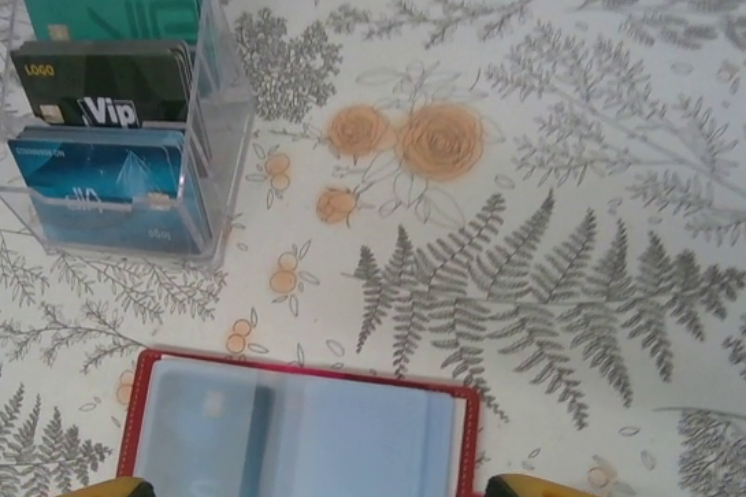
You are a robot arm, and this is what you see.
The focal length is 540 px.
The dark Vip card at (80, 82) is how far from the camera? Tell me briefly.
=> In this image, the depth of the dark Vip card at (80, 82) is roughly 24.2 cm.
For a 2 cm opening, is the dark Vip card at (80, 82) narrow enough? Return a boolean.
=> false
